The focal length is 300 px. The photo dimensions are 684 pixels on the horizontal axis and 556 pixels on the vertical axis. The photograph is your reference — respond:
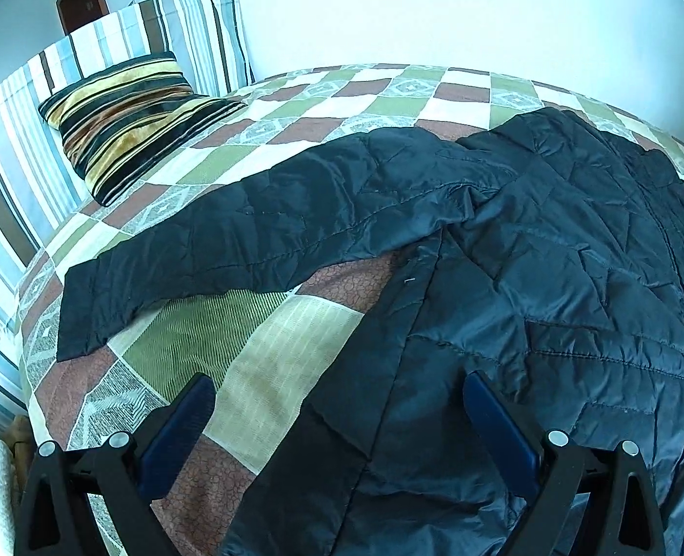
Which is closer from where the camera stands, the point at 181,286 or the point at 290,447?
the point at 290,447

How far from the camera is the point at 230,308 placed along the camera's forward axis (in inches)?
7.32

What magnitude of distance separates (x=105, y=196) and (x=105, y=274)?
0.303m

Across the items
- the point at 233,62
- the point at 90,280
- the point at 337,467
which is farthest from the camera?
the point at 233,62

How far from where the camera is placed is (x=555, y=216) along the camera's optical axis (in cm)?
16.7

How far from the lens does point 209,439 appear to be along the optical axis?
0.129 metres

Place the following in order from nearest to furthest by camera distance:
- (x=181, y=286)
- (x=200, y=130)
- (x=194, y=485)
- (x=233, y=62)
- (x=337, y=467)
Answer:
1. (x=337, y=467)
2. (x=194, y=485)
3. (x=181, y=286)
4. (x=200, y=130)
5. (x=233, y=62)

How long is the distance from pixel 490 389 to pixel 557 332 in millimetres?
51

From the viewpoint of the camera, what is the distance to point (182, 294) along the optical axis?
186 mm

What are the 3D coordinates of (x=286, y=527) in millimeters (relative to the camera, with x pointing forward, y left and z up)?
(71, 18, -81)

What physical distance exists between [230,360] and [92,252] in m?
0.300

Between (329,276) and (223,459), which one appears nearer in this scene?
(223,459)

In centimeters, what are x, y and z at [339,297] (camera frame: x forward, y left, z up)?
(17.9, 0.2, -1.1)

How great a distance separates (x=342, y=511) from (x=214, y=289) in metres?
0.157

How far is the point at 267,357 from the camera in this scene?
0.158m

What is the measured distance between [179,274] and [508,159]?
0.953 feet

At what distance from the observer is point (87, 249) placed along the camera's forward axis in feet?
0.973

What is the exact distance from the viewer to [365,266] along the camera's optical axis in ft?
0.638

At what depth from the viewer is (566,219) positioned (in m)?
0.164

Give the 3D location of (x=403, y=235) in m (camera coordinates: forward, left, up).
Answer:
(0.184, -0.038, 0.027)

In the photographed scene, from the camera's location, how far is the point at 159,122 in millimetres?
468

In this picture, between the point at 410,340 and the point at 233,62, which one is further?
the point at 233,62

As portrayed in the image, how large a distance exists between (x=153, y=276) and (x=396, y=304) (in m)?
0.179
